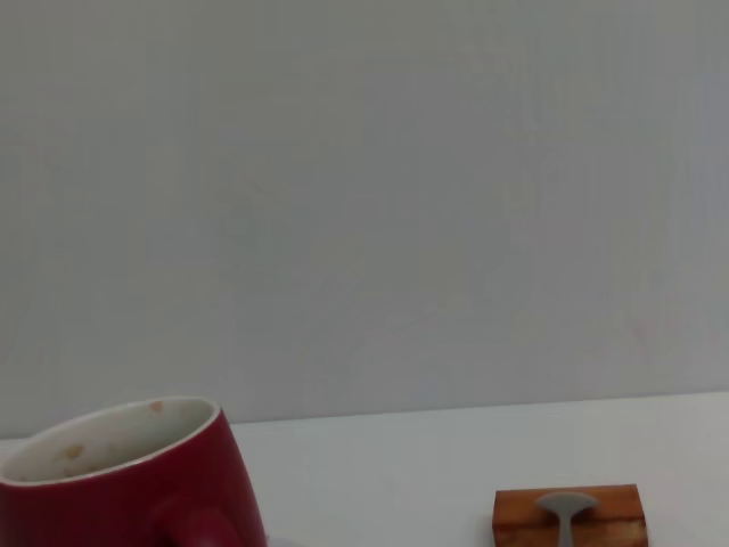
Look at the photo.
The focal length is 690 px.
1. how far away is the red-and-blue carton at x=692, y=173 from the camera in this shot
can't see any red-and-blue carton
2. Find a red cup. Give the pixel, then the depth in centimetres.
x=127, y=484, 22.4 cm
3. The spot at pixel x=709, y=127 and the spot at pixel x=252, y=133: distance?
approximately 27.9 cm
